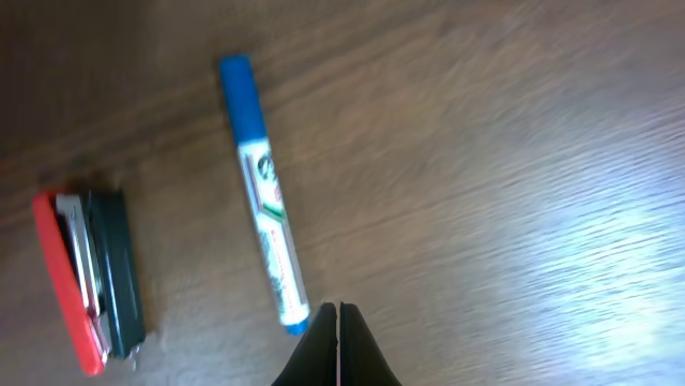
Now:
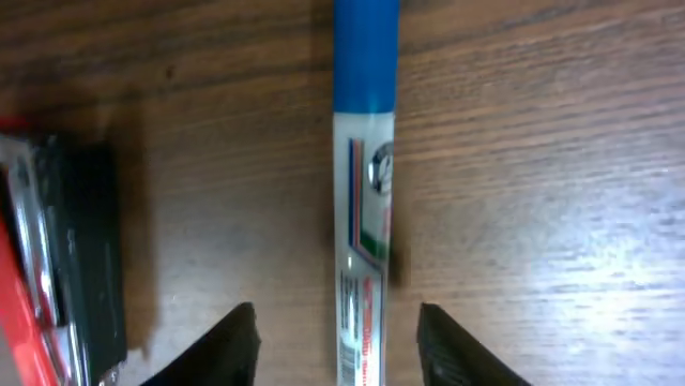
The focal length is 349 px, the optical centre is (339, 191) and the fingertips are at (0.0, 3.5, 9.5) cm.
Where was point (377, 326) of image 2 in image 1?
[284, 248]
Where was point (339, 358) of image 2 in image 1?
[273, 290]
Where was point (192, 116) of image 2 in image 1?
[167, 166]
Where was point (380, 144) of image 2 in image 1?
[261, 154]
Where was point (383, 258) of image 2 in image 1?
[279, 215]
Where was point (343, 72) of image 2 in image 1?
[236, 121]
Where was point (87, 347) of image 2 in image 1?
[119, 326]
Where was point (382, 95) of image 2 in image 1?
[257, 129]
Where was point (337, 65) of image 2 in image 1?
[232, 119]
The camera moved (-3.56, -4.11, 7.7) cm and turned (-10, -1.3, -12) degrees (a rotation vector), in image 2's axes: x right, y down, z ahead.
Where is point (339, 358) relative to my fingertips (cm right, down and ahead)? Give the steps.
Same point in image 1: (273, 290)
Lens distortion: small
With the camera's turn undone = (273, 290) rotated by (10, 1.3, 12) degrees = (271, 212)
Shift in y = 212 - 358 = -146 px
Pixels from centre = 212 - 191 = 21 px
Depth = (focal length * move down - pixels from centre * move ahead) / shift = (349 * (-4.11) - 21 * 7.7) / (-146) = (-1434.39 - 161.7) / (-146) = -1596.09 / (-146) = 10.9 cm
Right of the camera = (x - centre x) * depth / focal length = (339 - 339) * 10.9 / 349 = 0.0 cm
Down from the camera = (y - centre y) * depth / focal length = (358 - 191) * 10.9 / 349 = 5.2 cm
From the fingertips = (right, down, depth) - fingertips = (0.0, 5.2, 10.9) - (0.0, 3.5, 9.5) = (0.0, 1.7, 1.4) cm
Between the fingers? no
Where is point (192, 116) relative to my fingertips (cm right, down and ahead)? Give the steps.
Same point in image 1: (167, 166)
Lens distortion: small
With the camera's turn undone = (167, 166) rotated by (10, 1.3, 12) degrees = (186, 69)
Shift in y = 69 - 116 = -47 px
Pixels from centre = 69 - 191 = -122 px
Depth = (focal length * move down - pixels from centre * move ahead) / shift = (349 * (-4.11) - (-122) * 7.7) / (-47) = (-1434.39 - (-939.4)) / (-47) = -494.99 / (-47) = 10.5 cm
Right of the camera = (x - centre x) * depth / focal length = (192 - 339) * 10.5 / 349 = -4.4 cm
Down from the camera = (y - centre y) * depth / focal length = (116 - 191) * 10.5 / 349 = -2.3 cm
From the fingertips = (right, down, depth) - fingertips = (-4.4, -2.3, 10.5) - (0.0, 3.5, 9.5) = (-4.4, -5.8, 1.0) cm
Between the fingers? no
